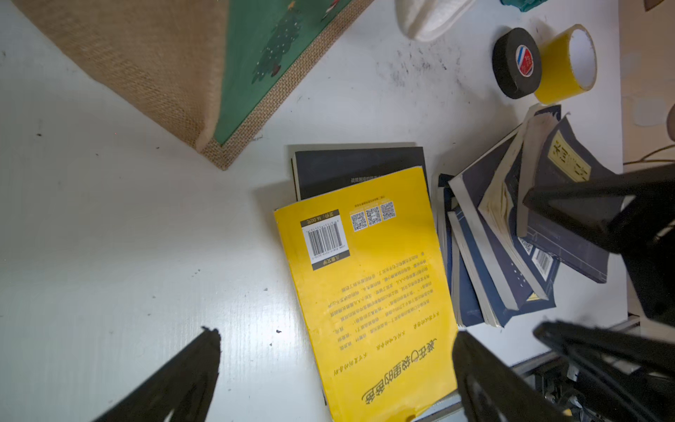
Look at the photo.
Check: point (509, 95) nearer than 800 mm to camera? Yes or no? Yes.
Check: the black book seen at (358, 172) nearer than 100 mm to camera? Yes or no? No.
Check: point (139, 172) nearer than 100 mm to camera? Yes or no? No.
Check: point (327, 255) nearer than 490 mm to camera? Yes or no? Yes.
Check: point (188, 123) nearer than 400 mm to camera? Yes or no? Yes.
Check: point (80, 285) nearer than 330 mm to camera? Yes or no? Yes.
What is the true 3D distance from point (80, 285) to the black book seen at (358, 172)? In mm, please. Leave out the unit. 217
